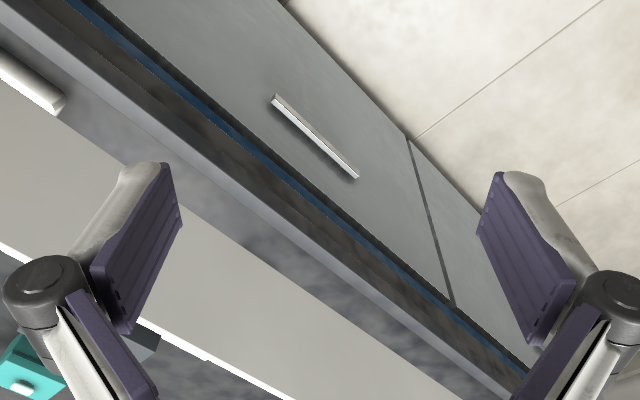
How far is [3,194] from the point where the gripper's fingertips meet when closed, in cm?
23.7

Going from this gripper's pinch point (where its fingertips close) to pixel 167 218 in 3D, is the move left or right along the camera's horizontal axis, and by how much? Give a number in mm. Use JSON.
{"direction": "left", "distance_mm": 49}

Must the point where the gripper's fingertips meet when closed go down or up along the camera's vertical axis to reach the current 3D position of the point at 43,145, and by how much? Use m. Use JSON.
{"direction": "up", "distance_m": 0.038}

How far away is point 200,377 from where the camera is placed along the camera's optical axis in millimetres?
738

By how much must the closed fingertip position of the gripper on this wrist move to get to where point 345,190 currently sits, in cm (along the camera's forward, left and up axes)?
(57.4, -3.9, 1.5)

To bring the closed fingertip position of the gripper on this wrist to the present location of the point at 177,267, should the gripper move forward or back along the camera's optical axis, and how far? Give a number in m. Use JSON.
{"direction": "forward", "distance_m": 0.200}

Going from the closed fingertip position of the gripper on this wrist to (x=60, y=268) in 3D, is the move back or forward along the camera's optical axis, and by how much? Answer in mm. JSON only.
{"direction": "back", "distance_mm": 45}

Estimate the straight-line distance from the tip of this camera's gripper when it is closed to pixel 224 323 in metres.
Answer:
0.239

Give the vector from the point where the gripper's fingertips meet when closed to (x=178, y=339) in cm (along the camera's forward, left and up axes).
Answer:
(16.5, 10.2, -9.8)

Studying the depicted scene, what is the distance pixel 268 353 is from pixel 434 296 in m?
0.493

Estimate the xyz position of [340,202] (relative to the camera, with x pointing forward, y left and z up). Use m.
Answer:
(0.669, -0.032, -0.004)

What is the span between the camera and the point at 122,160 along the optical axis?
47.4 cm

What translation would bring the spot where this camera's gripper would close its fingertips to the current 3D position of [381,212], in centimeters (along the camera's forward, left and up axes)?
(64.0, -10.7, -2.3)

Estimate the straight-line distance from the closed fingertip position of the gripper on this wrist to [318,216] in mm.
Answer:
425

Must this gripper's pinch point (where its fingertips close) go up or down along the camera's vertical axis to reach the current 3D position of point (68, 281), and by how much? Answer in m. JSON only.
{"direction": "down", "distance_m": 0.018}

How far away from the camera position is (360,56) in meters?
1.301

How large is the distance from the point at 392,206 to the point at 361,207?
0.139 meters

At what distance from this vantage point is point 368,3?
1.210 meters

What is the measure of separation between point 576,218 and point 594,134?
0.371 m

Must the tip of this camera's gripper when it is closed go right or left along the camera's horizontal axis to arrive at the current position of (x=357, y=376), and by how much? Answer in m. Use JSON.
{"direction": "right", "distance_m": 0.034}
